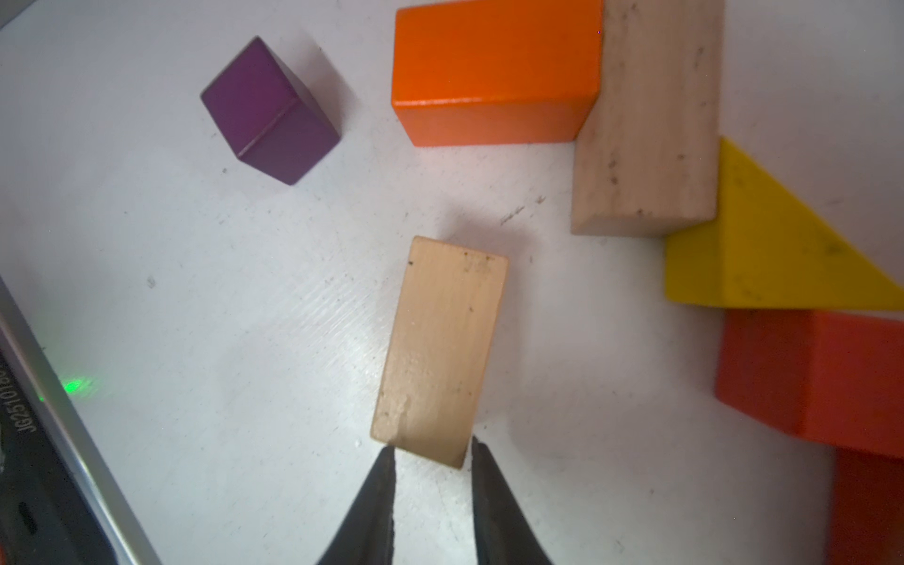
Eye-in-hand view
(1) Under 2 centimeters from my fingertips to the plain wood brick near 440,352?
Solution: no
